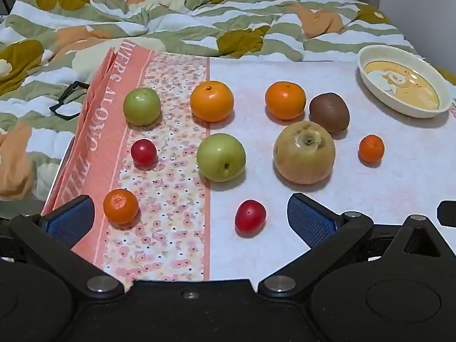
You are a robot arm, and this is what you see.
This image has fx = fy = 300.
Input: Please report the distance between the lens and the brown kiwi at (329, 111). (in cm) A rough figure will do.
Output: 37 cm
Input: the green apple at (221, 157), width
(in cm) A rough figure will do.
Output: 5 cm
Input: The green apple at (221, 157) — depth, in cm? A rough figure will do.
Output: 32 cm
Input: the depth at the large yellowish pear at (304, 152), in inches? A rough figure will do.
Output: 12 in
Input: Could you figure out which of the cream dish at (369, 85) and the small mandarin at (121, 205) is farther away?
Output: the cream dish
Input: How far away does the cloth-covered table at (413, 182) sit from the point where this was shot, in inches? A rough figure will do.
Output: 12 in
